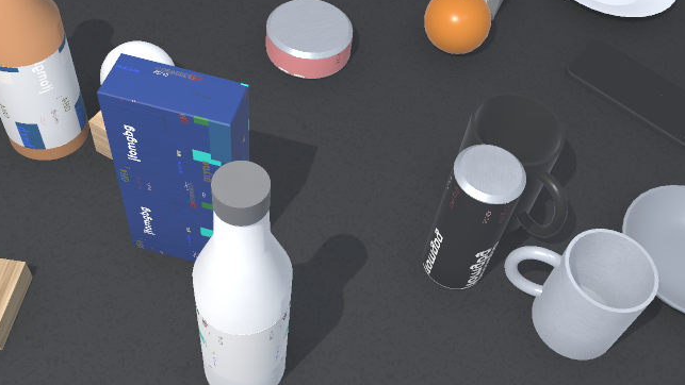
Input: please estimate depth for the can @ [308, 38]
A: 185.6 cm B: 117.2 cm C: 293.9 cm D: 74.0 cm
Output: D
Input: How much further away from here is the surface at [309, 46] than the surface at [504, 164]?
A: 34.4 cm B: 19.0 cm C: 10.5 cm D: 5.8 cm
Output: B
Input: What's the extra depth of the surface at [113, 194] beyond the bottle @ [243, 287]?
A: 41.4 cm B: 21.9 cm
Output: B
